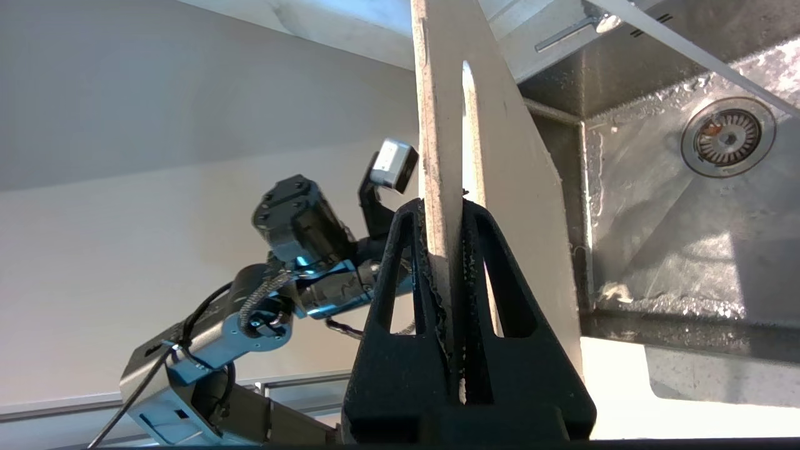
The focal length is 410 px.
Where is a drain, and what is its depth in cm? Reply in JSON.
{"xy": [729, 133], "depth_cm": 57.6}
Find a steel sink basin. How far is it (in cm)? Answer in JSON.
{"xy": [673, 149], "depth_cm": 63.9}
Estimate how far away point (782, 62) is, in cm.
52.9
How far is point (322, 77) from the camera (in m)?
0.72
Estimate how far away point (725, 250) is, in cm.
56.6
